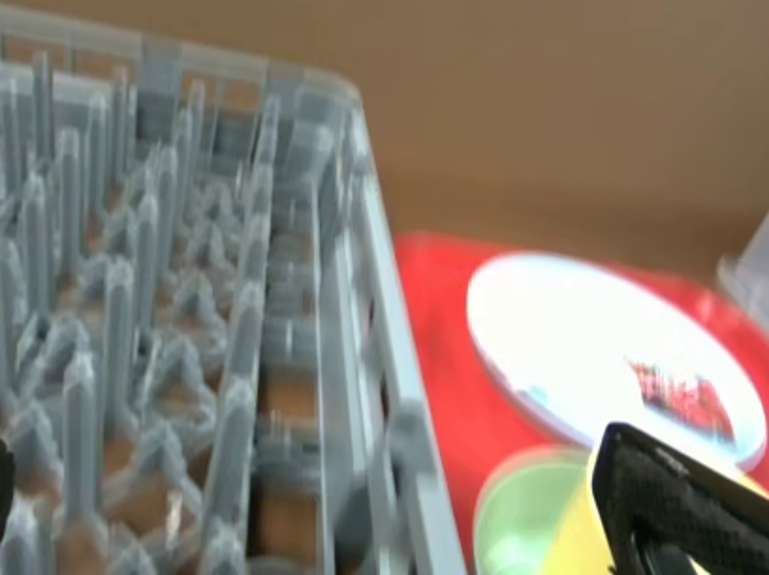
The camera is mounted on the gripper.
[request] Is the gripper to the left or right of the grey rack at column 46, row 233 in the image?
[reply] right
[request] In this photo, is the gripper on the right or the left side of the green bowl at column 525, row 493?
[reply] left
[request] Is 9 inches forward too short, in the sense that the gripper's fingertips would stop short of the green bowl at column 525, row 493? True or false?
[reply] false
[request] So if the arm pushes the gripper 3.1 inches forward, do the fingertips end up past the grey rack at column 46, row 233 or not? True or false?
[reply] false
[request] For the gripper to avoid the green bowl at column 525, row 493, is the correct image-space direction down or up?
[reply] up
